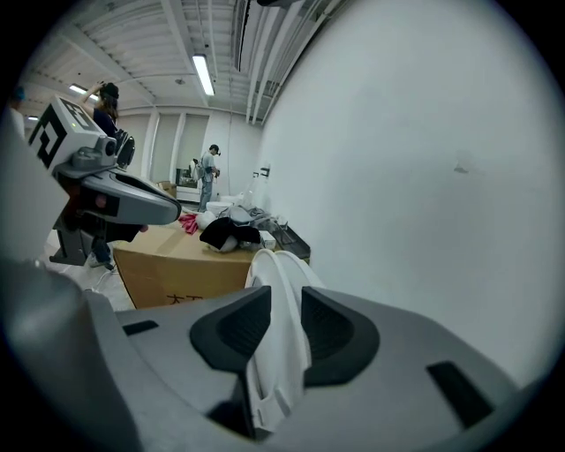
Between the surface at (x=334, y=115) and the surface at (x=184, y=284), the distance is 92.2cm.
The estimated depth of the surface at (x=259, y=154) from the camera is 279.9cm.
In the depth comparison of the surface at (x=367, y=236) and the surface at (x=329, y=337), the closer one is the surface at (x=329, y=337).
